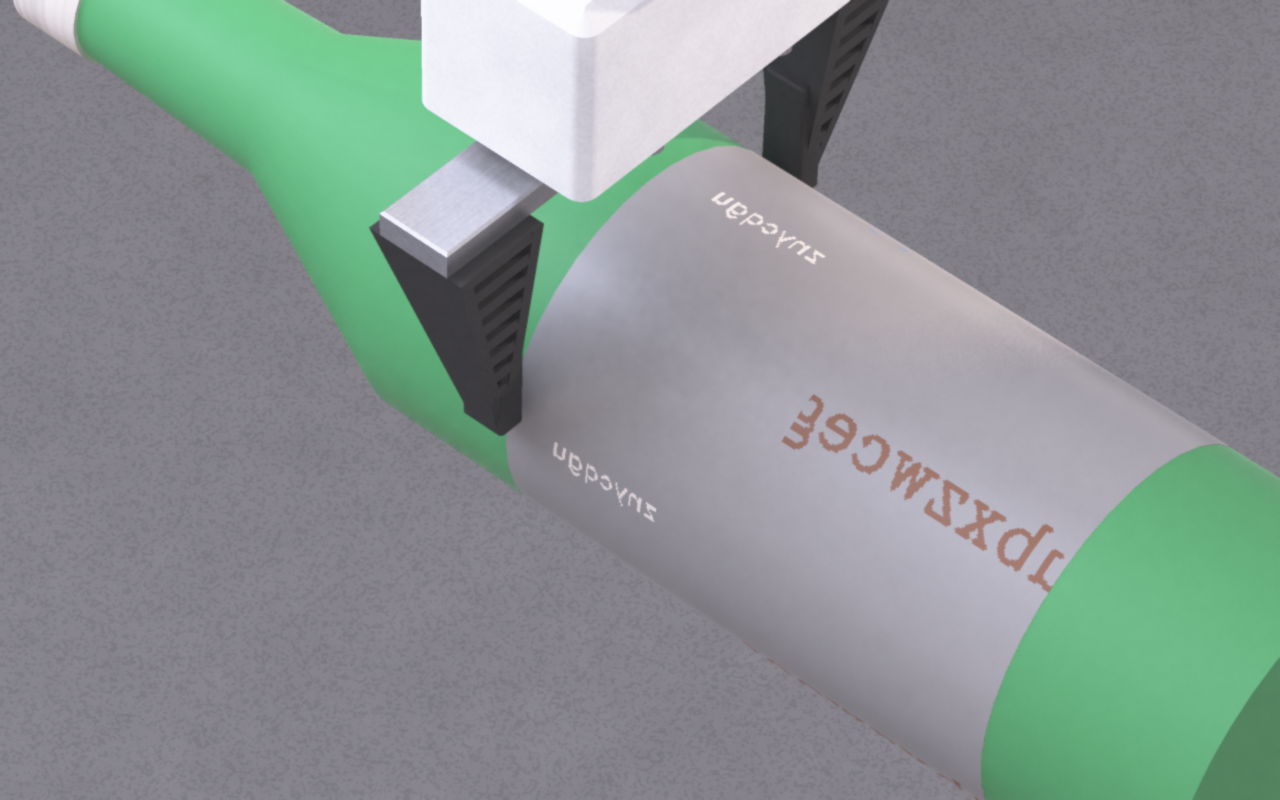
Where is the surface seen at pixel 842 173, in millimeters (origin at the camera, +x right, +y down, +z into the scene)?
(100, -111, 2668)

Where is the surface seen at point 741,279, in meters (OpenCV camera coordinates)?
(0.018, -0.021, 0.955)

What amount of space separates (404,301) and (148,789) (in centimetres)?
143.2

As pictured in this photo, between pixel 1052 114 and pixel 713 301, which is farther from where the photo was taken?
pixel 1052 114

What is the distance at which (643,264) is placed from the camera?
961 millimetres

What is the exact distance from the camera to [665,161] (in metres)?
0.975

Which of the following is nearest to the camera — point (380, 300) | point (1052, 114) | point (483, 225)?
point (483, 225)

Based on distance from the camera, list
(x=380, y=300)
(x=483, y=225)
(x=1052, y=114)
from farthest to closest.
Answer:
(x=1052, y=114)
(x=380, y=300)
(x=483, y=225)

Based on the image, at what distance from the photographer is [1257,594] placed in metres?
0.907

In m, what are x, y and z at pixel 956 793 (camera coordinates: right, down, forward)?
(0.140, 0.174, 2.399)

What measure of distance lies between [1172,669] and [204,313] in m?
1.716

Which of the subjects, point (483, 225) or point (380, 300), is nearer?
point (483, 225)

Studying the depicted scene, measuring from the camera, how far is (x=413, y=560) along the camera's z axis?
248.7 centimetres

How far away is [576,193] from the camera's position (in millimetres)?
916

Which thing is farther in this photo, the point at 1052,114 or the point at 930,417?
the point at 1052,114

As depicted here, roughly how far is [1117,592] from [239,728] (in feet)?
5.021

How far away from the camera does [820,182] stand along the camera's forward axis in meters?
2.663

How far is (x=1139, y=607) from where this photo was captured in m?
0.910

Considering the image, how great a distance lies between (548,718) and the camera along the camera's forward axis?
95.43 inches

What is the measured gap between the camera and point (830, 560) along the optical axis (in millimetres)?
937

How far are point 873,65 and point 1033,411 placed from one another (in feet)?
5.894

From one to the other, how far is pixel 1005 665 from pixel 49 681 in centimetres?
155.0

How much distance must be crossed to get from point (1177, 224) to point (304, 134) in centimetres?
167.1
